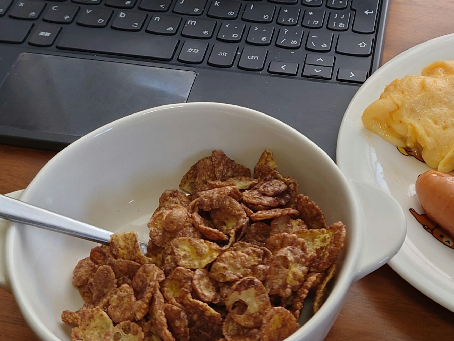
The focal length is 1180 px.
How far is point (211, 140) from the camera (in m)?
0.501
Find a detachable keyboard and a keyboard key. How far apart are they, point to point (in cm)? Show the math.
Detachable keyboard: pixel (154, 15), depth ≈ 63.3 cm
Keyboard key: pixel (117, 42), depth ≈ 61.5 cm
Difference in the image plane ≈ 2.3 cm
Depth difference = 63.3 − 61.5 = 1.8 cm
Total distance = √(difference in the image plane² + depth difference²) = √(2.3² + 1.8²) = 2.9 cm
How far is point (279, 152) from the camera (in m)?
0.486
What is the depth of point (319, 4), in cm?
63.4
